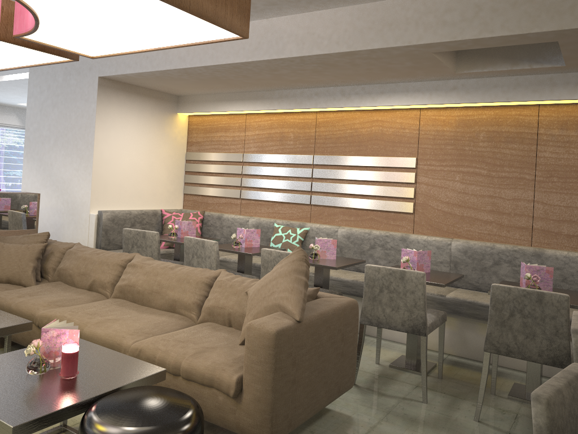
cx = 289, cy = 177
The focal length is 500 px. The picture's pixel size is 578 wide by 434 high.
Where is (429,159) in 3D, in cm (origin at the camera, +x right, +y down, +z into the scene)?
(125, -17, 444)

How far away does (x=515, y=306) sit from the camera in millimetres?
2642

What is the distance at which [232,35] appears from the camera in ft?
7.58

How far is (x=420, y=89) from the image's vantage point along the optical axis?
14.2 feet

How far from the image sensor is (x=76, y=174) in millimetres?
5096

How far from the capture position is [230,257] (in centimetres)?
495

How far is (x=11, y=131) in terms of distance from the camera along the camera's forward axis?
35.1 ft

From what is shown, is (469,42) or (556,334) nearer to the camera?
(556,334)

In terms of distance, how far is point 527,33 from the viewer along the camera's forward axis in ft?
9.44

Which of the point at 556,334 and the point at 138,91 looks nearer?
the point at 556,334

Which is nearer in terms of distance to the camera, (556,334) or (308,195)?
(556,334)

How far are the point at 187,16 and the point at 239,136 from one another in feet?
11.7

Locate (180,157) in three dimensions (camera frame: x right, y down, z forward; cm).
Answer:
(-129, -24, 597)

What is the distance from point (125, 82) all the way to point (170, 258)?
6.20 ft

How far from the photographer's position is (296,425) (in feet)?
7.36

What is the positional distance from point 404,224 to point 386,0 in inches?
80.4

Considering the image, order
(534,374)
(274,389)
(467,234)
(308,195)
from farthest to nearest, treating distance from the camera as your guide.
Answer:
1. (308,195)
2. (467,234)
3. (534,374)
4. (274,389)

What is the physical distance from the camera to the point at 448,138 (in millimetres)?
4360

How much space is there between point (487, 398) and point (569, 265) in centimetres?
127

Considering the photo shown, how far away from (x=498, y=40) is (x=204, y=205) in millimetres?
3797

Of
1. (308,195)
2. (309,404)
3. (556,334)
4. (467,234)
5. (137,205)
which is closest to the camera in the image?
(309,404)

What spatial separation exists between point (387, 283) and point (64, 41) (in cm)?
228

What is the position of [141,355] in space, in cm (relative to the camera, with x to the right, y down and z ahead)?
(-73, 88, 249)
